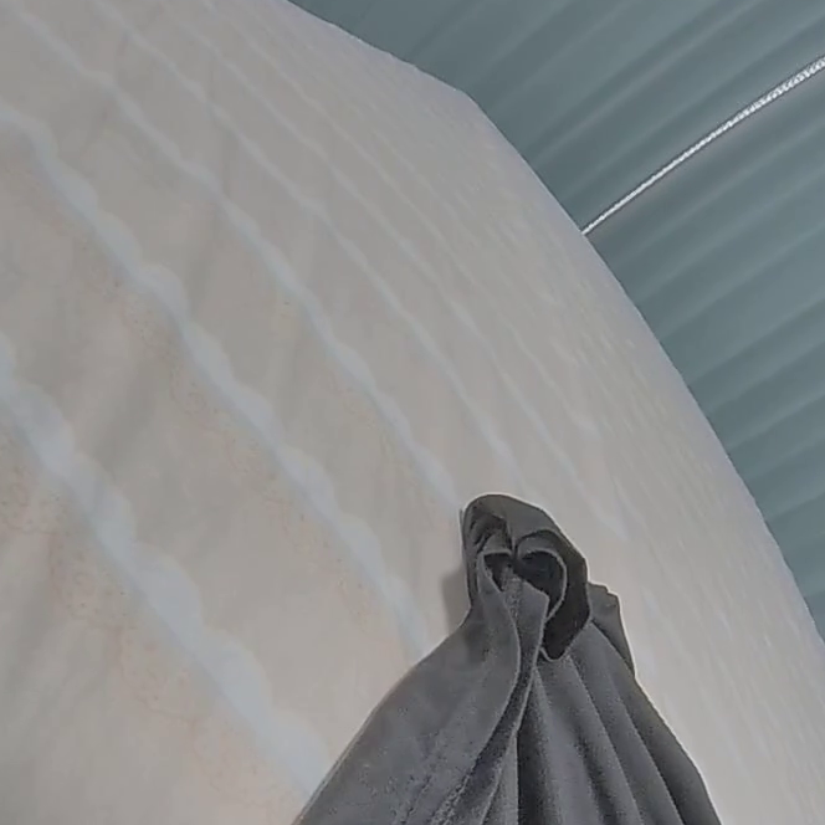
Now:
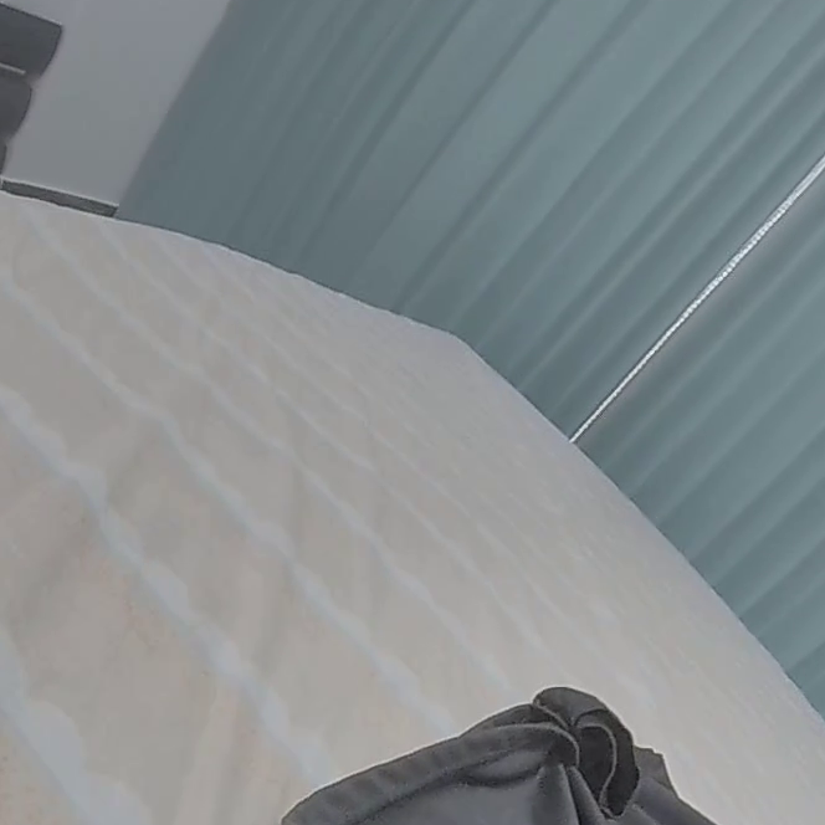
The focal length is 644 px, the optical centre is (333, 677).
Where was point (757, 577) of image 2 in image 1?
[755, 414]
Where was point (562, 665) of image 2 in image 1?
[524, 475]
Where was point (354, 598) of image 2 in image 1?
[264, 368]
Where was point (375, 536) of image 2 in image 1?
[311, 293]
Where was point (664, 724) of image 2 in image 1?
[629, 560]
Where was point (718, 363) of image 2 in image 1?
[758, 182]
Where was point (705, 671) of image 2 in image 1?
[684, 508]
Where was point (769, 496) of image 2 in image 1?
[784, 335]
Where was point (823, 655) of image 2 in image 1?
[810, 512]
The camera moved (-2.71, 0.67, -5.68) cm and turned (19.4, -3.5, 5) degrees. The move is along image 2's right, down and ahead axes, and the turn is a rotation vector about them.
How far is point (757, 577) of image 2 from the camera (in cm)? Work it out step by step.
In image 1: (755, 414)
Lens distortion: too large to triangulate
Depth by eye: about 135.7 cm
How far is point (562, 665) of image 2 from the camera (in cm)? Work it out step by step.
In image 1: (524, 475)
Lens distortion: too large to triangulate
Depth by eye: about 40.1 cm
